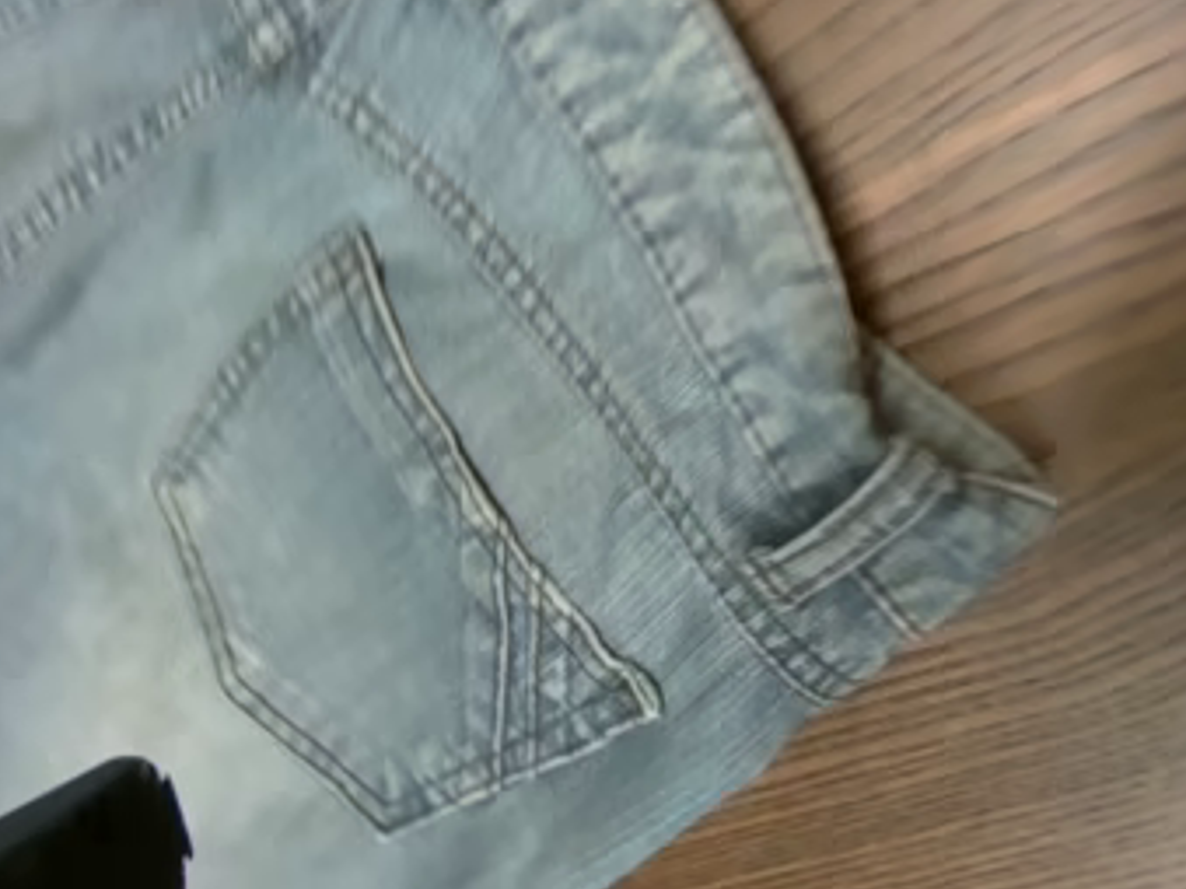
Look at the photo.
- In which direction, right or left, would the back pocket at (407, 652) travel across the frame if it were brought toward the middle?
- right
- Should someone behind the camera, looking the same way, grab the back pocket with their left or right hand if they want to reach across their body?
- right
